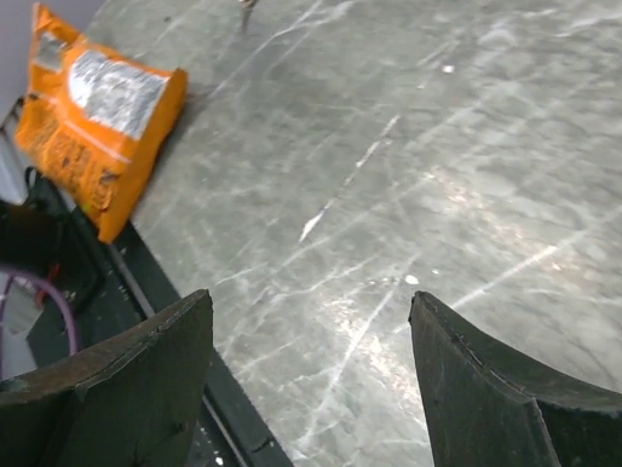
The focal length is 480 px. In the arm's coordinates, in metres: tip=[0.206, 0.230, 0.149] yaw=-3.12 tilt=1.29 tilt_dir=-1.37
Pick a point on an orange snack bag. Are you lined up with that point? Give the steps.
Orange snack bag: at (99, 114)
Going straight down, the gripper lands at: (456, 353)
Error right in the image ~ -0.302 m
Error up in the image ~ 0.238 m
Image right, in the arm's axes = (cos(yaw), sin(yaw)) = (cos(-3.12), sin(-3.12)) = (-1.000, -0.022)
Image up, in the arm's axes = (-sin(yaw), cos(yaw)) = (0.022, -1.000)
Move = error right * image right + error up * image up = -0.302 * (-1.000, -0.022) + 0.238 * (0.022, -1.000) = (0.307, -0.231) m
Target = tip + move = (0.206, 0.230) + (0.307, -0.231) = (0.513, -0.001) m
Length of the move = sqrt(0.307**2 + (-0.231)**2) = 0.384 m
Lined up (within 0.02 m)? 0.384 >= 0.02, so no
